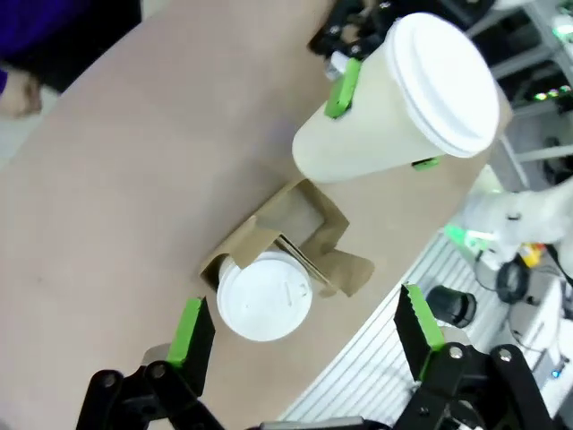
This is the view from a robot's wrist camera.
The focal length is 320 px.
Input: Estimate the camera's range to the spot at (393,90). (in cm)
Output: 17.6 cm
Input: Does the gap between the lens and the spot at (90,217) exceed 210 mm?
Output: yes
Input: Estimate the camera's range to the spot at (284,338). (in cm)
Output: 48.3 cm
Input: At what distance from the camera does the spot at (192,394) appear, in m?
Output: 0.087 m
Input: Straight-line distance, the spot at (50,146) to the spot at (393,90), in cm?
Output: 48.1 cm
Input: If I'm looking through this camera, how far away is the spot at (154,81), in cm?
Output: 43.5 cm
